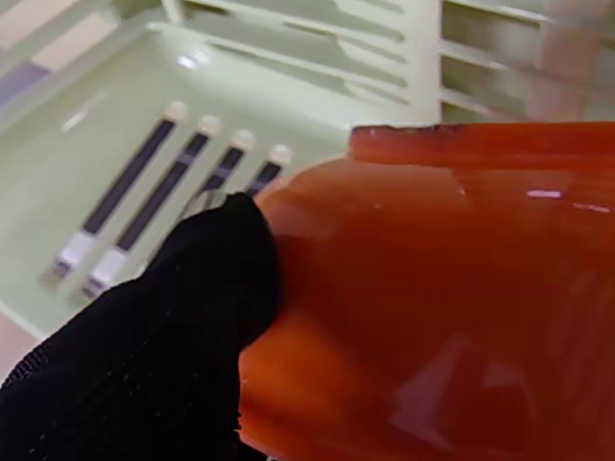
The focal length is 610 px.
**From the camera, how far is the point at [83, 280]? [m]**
0.261

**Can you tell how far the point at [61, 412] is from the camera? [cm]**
6.5

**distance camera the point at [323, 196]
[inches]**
4.5

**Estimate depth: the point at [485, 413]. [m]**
0.094

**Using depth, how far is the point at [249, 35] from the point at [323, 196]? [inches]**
6.1

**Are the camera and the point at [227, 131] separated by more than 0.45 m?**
No

